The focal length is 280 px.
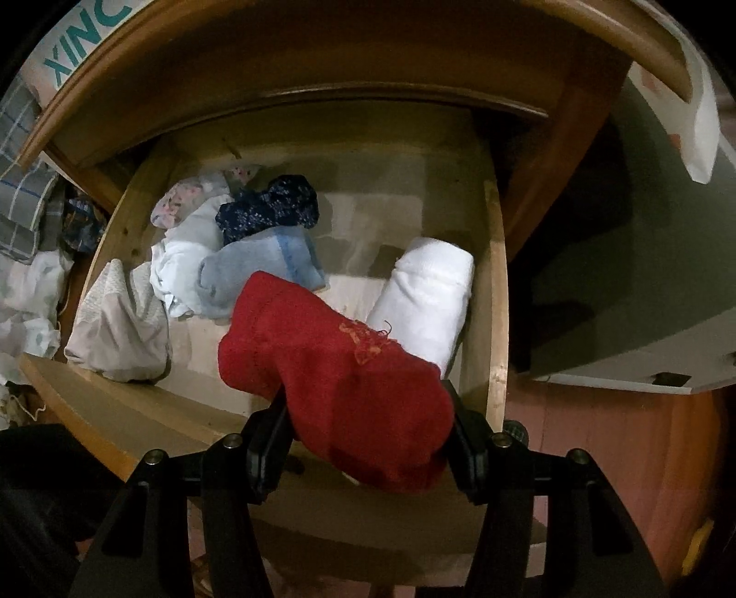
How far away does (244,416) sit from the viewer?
0.200 meters

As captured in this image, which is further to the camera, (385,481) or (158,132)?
(158,132)

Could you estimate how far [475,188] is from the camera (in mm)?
187

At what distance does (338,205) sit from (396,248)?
0.070m

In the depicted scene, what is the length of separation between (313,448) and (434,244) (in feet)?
0.433

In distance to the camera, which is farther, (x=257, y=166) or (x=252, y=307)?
(x=257, y=166)

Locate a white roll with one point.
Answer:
(427, 294)

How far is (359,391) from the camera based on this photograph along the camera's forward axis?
0.087 m

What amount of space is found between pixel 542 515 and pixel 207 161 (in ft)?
2.536

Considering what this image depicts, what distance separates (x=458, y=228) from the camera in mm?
230

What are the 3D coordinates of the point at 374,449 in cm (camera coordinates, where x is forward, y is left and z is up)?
(7.9, -0.2, -4.2)

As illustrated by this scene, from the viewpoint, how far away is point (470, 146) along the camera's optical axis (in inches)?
7.69

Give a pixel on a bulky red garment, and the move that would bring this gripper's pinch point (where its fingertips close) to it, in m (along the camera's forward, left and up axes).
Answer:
(331, 376), offset (-0.040, 0.012, 0.015)

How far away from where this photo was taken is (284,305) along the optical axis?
111 mm

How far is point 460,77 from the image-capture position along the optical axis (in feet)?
0.297

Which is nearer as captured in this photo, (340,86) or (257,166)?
(340,86)

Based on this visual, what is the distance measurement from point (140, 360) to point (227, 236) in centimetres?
12.8

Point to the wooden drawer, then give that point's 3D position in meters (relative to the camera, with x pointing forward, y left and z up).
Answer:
[497, 294], at (0.141, -0.070, 0.009)

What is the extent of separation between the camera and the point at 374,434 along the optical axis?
8.1 centimetres

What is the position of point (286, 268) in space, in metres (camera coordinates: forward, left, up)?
(0.188, 0.055, 0.030)
